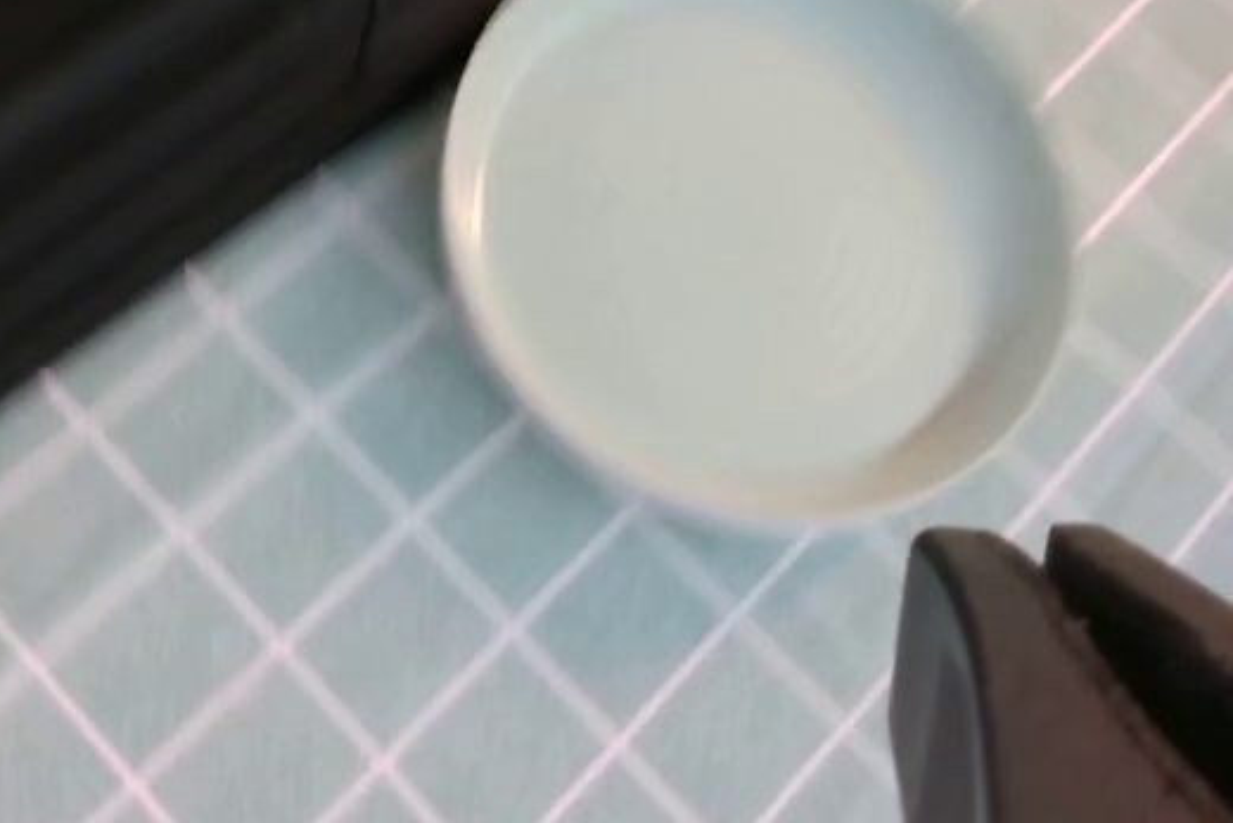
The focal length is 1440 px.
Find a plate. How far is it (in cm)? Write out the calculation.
Location: (759, 219)
Opposite edges: (450, 116), (1058, 340)
Span in the image = √((1058 − 450)² + (340 − 116)²) = 648 px
Actual span ≈ 18.4 cm
Distance = focal length × actual span / span in the image = 1440 × 18.4 / 648 = 40.9 cm
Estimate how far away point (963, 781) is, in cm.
9.7
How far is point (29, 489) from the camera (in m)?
0.387
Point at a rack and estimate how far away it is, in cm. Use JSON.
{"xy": [27, 41], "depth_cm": 42.3}
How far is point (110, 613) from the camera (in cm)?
37.6
